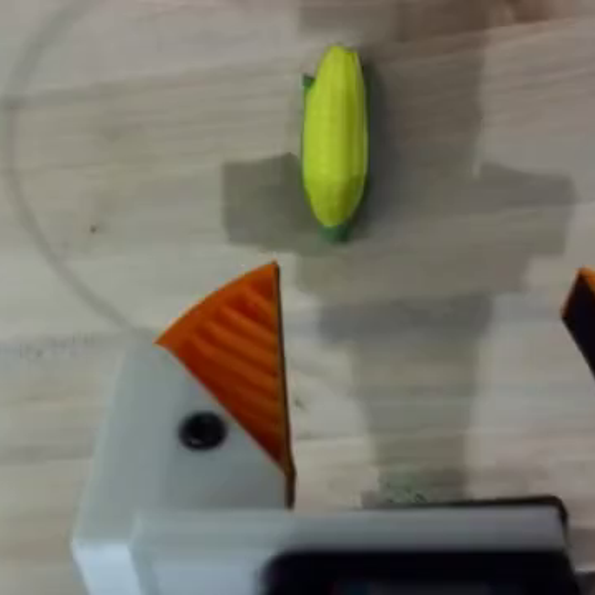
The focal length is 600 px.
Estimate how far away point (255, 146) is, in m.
0.33
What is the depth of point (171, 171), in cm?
33.5
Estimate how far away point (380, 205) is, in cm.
33.1
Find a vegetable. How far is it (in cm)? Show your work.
Location: (333, 136)
Edge pixels: (335, 45), (335, 240)
Apparent size = 240 − 45 = 195 px
Real size ≈ 10.0 cm
Distance = focal length × real size / apparent size = 600 × 10.0 / 195 = 30.8 cm
